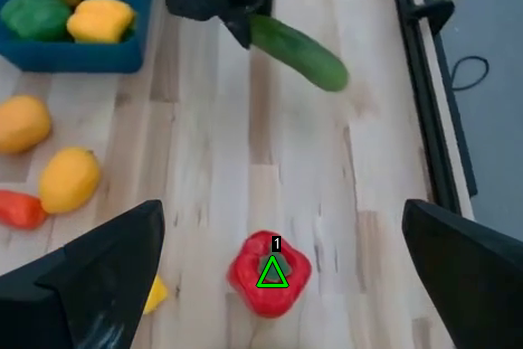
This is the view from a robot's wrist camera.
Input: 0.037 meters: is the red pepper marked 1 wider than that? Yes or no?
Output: yes
